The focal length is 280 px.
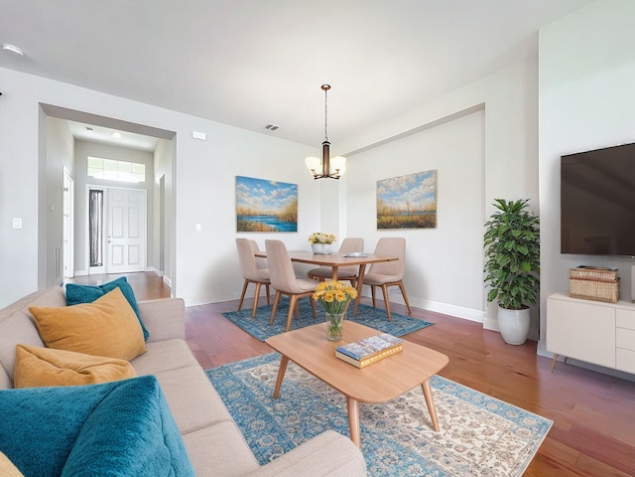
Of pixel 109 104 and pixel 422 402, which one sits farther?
pixel 109 104

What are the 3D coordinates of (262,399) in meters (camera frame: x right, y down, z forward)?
(-0.34, 0.99, 1.73)

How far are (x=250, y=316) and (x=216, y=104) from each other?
2760 millimetres

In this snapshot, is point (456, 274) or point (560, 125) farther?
point (456, 274)

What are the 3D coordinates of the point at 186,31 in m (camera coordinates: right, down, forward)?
(-1.10, -1.73, 2.36)

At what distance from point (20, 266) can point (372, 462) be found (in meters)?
3.88

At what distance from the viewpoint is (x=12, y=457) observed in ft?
1.50

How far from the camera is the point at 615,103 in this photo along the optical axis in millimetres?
2068

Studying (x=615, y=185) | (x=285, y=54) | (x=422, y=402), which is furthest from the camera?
(x=285, y=54)

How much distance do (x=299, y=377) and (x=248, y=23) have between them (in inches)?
108

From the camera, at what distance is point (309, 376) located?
79.3 inches

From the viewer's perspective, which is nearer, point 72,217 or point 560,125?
point 560,125

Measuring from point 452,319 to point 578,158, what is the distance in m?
2.01

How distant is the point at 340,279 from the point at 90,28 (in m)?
3.38

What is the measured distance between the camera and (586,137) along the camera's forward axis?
2.18 metres

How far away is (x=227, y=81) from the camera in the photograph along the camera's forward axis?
315cm

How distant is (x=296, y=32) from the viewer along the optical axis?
2.35m

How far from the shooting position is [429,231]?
3.80 metres

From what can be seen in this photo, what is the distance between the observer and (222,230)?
171 inches

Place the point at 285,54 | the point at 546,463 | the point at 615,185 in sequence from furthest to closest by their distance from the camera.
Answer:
the point at 285,54 → the point at 615,185 → the point at 546,463

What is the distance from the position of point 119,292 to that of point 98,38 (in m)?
2.40

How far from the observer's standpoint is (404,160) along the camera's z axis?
163 inches

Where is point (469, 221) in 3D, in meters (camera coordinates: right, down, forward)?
(1.81, -0.21, 3.36)
